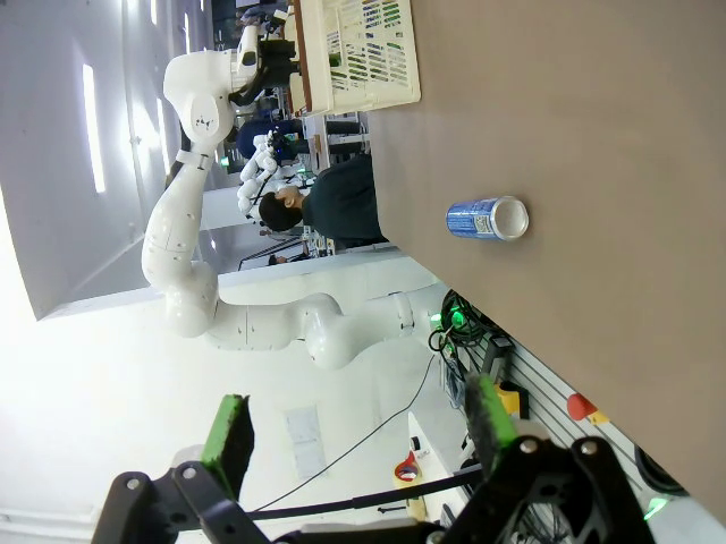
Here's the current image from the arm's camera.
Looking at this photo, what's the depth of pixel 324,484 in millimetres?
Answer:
2333 millimeters
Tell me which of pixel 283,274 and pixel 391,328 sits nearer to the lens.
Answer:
Pixel 391,328
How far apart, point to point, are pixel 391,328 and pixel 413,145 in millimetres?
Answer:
436 millimeters
